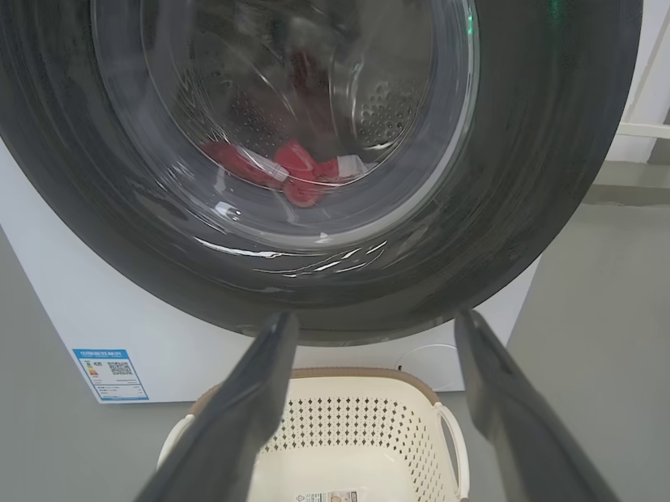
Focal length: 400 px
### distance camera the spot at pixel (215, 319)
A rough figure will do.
Around 44cm.

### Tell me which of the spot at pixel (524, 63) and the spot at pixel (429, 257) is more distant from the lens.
The spot at pixel (429, 257).

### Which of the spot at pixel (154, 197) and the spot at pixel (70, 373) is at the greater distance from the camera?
The spot at pixel (70, 373).

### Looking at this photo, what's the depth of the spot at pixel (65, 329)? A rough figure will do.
Around 52cm.

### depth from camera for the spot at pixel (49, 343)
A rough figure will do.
Around 75cm.

